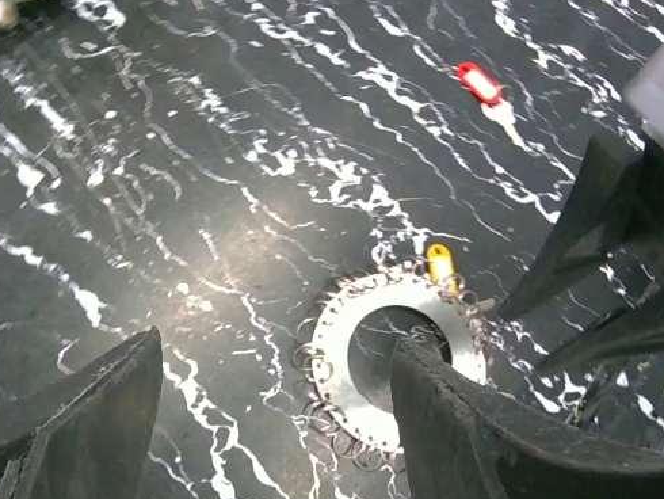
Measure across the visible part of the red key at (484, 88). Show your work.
Real size ≈ 5.3 cm
Opposite edges: (460, 64), (499, 103)
Size in pixels = sqrt((499 - 460)^2 + (103 - 64)^2) = 55 px
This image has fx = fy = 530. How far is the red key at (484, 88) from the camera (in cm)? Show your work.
Distance from the camera = focal length * real size / size in pixels = 530 * 5.3 / 55 = 51.1 cm
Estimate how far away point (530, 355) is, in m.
0.443
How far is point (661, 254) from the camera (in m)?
0.262
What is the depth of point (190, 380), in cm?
38.7
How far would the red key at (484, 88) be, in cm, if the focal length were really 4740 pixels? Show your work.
Distance from the camera = focal length * real size / size in pixels = 4740 * 5.3 / 55 = 456.8 cm
